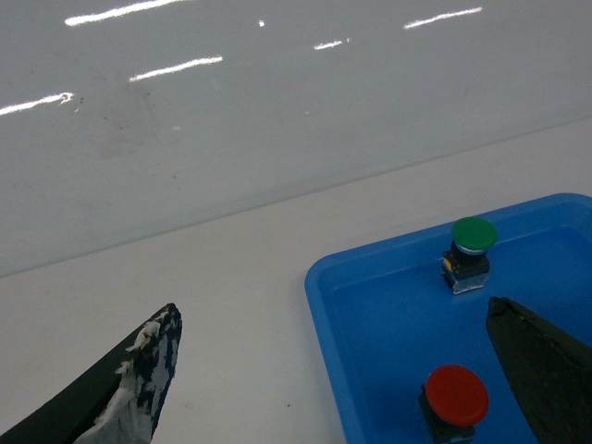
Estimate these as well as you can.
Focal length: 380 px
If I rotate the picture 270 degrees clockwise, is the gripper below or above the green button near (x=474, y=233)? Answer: Below
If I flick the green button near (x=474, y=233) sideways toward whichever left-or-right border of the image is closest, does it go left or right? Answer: Right
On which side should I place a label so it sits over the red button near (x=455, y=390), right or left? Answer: Right
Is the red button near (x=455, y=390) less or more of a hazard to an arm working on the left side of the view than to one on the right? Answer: Less
